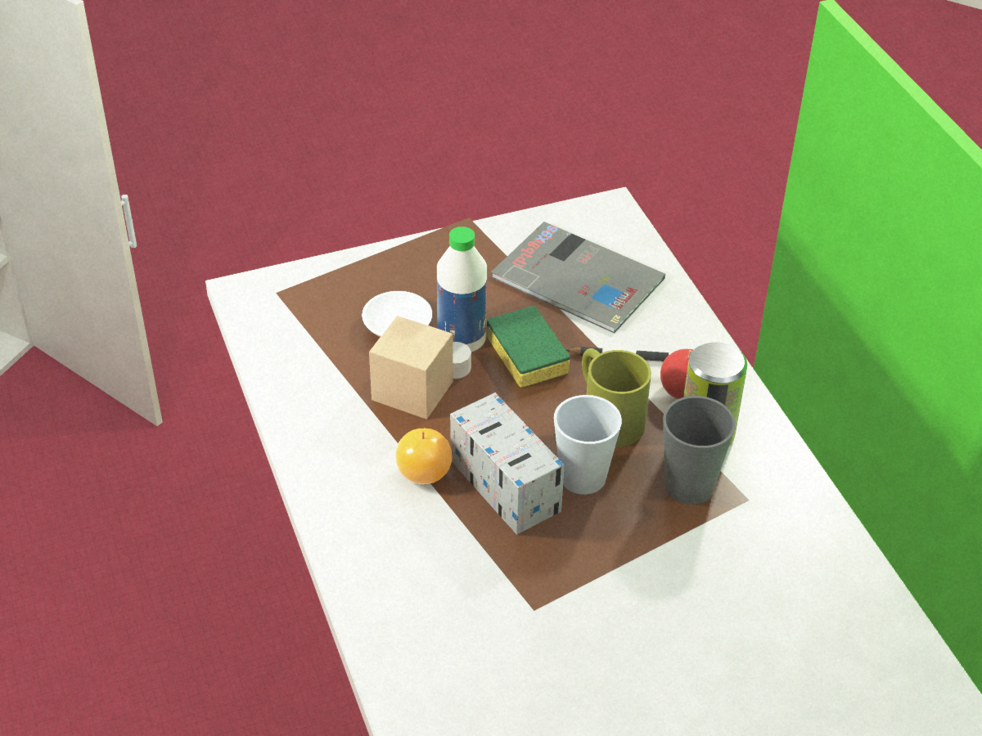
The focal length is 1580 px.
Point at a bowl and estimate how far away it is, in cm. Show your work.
Position in the image: (394, 307)
Edge pixels: (362, 319), (428, 303)
Span in pixels = √((428 − 362)² + (319 − 303)²) = 68 px
Real span ≈ 8.5 cm
Distance = focal length × real span / span in pixels = 1580 × 8.5 / 68 = 197.5 cm
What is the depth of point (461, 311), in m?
1.92
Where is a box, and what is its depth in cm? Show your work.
Position in the image: (506, 463)
Edge pixels: (460, 409), (553, 514)
Span in pixels = √((553 − 460)² + (514 − 409)²) = 140 px
Real span ≈ 15.8 cm
Distance = focal length × real span / span in pixels = 1580 × 15.8 / 140 = 178.3 cm
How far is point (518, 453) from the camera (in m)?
1.74
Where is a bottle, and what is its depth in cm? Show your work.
Position in the image: (462, 290)
Edge pixels: (437, 289), (486, 289)
Span in pixels = 486 − 437 = 49 px
Real span ≈ 5.9 cm
Distance = focal length × real span / span in pixels = 1580 × 5.9 / 49 = 190.2 cm
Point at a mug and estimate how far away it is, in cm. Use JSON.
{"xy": [620, 379], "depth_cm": 187.4}
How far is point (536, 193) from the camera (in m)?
3.54
